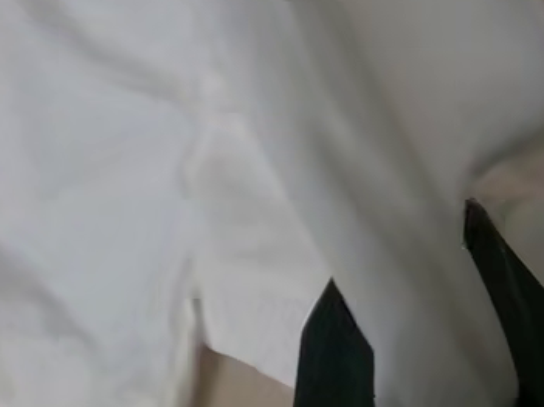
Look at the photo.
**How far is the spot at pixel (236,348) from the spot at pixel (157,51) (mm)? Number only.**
114

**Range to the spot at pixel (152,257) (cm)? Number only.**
22.7

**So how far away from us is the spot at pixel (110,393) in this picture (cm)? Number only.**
23.0

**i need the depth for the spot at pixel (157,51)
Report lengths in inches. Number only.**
9.2

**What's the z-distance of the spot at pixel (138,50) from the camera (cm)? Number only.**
24.1

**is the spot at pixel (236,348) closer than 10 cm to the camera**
no

